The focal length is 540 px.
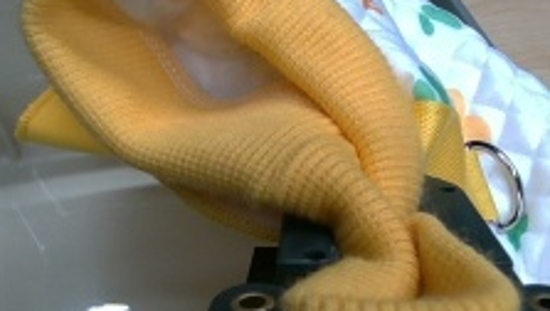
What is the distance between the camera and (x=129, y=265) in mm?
215

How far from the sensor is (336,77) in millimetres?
95

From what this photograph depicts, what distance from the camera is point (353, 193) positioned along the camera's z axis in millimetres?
87

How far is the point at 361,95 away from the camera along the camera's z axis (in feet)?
0.31

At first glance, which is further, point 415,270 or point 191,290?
point 191,290

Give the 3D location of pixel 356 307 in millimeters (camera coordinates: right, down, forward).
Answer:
(10, 18, 62)

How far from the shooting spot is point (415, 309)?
0.06m

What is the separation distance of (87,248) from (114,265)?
0.01 metres

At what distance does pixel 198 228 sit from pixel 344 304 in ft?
0.56

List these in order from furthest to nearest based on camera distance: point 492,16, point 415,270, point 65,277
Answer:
1. point 492,16
2. point 65,277
3. point 415,270

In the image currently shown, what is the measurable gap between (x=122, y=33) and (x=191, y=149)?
0.03 m

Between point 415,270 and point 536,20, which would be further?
point 536,20

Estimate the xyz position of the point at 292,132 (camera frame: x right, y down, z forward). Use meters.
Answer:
(0.003, -0.004, 0.094)

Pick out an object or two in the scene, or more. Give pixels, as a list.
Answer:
- metal ring (499, 181)

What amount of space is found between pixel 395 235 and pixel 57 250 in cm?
16.9

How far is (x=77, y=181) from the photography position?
233 millimetres

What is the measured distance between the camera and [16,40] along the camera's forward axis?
0.20 meters

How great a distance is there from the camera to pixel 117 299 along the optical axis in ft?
0.68
